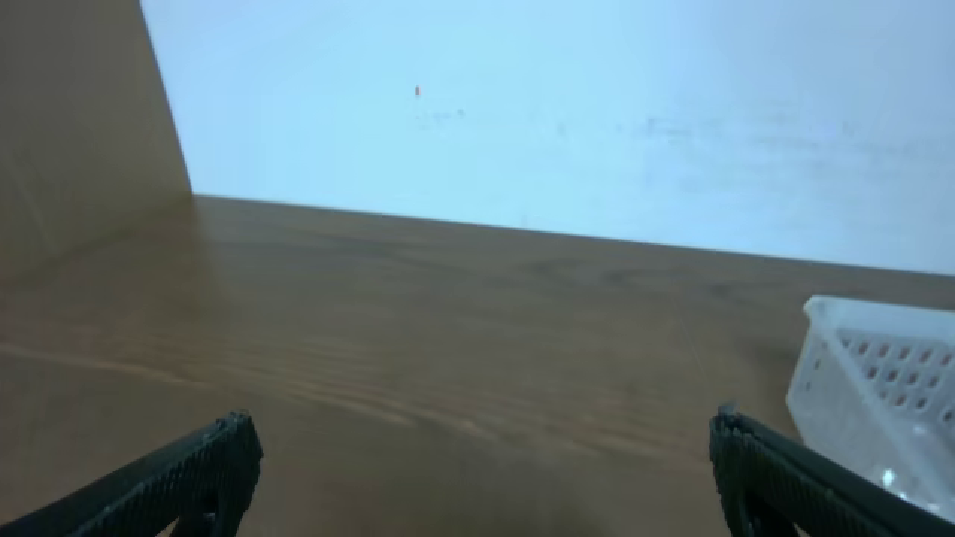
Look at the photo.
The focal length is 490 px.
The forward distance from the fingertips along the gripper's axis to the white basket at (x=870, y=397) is 0.14 meters.
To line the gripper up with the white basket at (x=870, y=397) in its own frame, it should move 0.22 meters to the right and 0.11 meters down.
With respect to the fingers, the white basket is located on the right.
